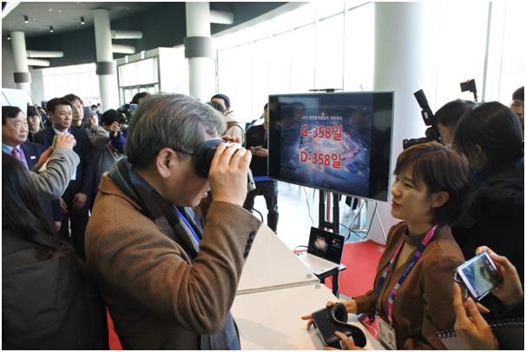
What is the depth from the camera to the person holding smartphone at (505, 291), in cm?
96.7
